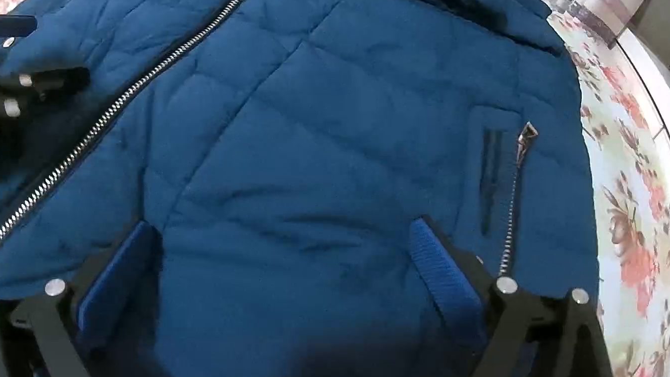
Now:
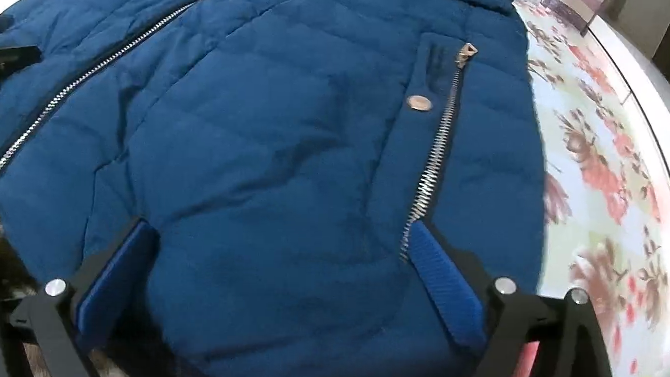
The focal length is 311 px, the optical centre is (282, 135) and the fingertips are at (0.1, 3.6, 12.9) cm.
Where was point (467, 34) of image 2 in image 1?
[522, 100]
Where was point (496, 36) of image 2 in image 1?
[553, 98]
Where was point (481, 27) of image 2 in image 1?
[535, 86]
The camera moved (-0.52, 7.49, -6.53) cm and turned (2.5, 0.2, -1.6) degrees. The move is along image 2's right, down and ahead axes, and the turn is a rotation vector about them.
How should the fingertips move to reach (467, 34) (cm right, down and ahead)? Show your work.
Same point in image 1: (522, 100)
Lens distortion: too large to triangulate
Depth ~ 22.0 cm
Right of the camera ~ 15.8 cm
Down from the camera ~ -8.6 cm
From the fingertips = (right, down, depth) - fingertips = (15.8, -8.6, 22.0) - (0.1, 3.6, 12.9) = (15.7, -12.2, 9.1) cm
Between the fingers? no
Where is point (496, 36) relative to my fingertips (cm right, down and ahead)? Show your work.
Same point in image 1: (553, 98)
Lens distortion: too large to triangulate
Depth ~ 22.6 cm
Right of the camera ~ 19.8 cm
Down from the camera ~ -9.1 cm
From the fingertips = (right, down, depth) - fingertips = (19.8, -9.1, 22.6) - (0.1, 3.6, 12.9) = (19.7, -12.7, 9.7) cm
Between the fingers? no
